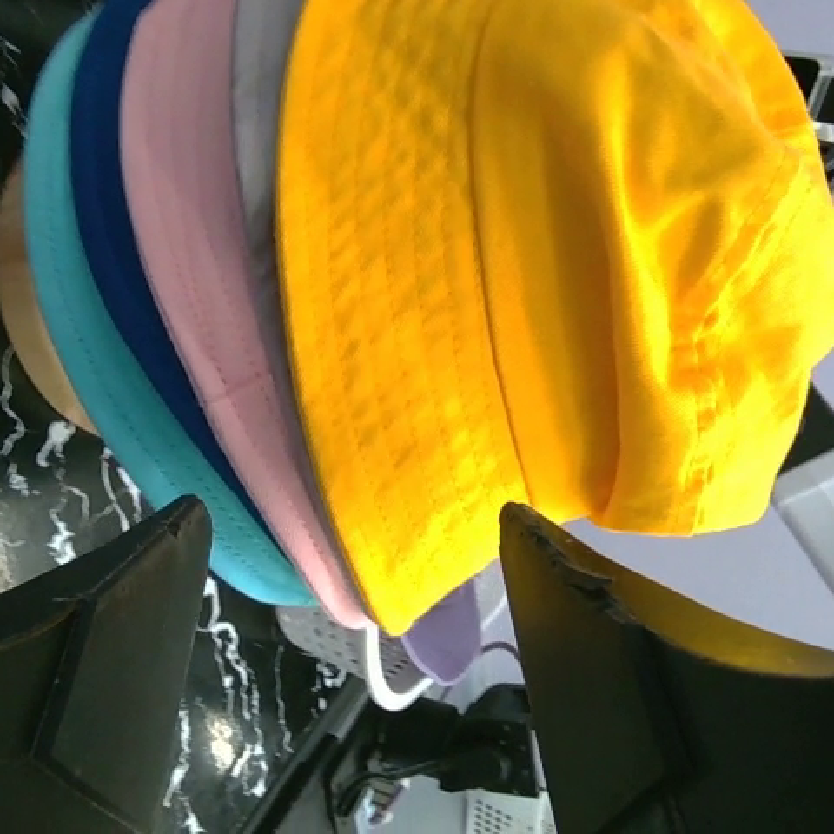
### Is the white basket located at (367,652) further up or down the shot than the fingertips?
down

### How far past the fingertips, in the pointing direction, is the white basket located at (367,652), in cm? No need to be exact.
6 cm

